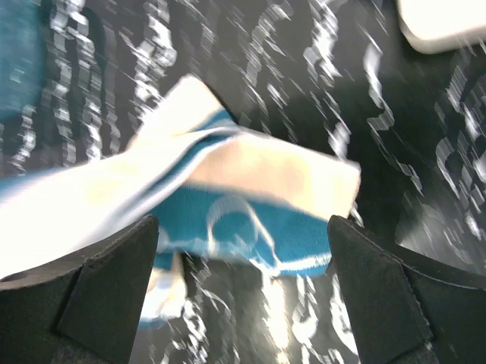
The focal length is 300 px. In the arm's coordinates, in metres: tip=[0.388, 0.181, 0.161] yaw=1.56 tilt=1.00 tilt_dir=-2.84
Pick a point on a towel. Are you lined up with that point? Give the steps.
Towel: pixel (263, 189)
Going straight down, the gripper lands at: (307, 213)
Offset right in the image ≈ -0.040 m
Offset up in the image ≈ 0.023 m
Image right, in the arm's axes = (cos(yaw), sin(yaw)) = (cos(1.56), sin(1.56)) = (0.011, 1.000)
Image up, in the arm's axes = (-sin(yaw), cos(yaw)) = (-1.000, 0.011)
Move = offset right × image right + offset up × image up = -0.040 × (0.011, 1.000) + 0.023 × (-1.000, 0.011) = (-0.023, -0.040) m
Target = tip + move = (0.388, 0.181) + (-0.023, -0.040) = (0.365, 0.141) m
Distance to move = √((-0.023)² + (-0.040)²) = 0.046 m
Lined up (within 0.02 m)? 0.046 ≥ 0.02, so no
